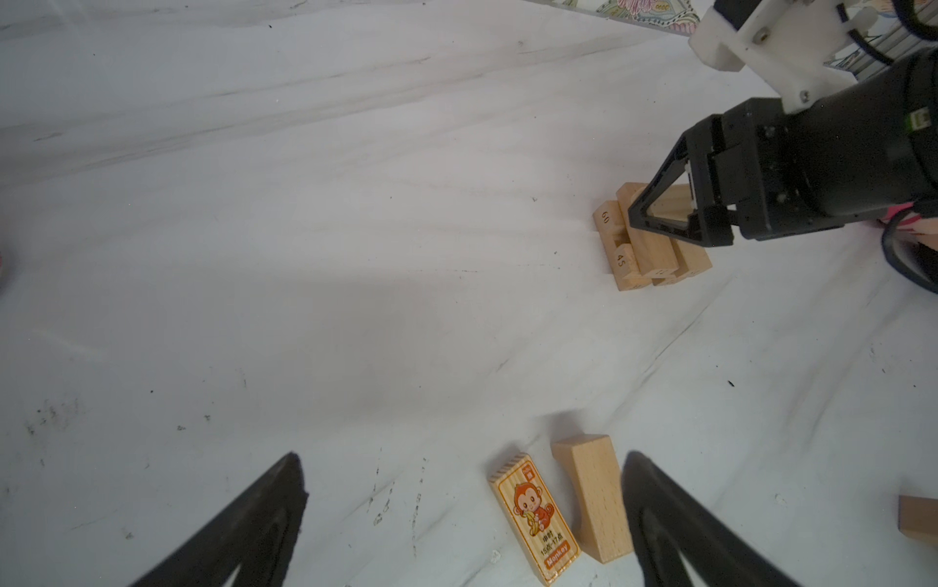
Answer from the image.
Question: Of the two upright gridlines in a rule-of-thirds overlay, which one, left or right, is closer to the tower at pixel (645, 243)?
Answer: Right

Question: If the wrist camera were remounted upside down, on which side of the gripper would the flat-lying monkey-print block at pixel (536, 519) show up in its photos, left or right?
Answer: Left

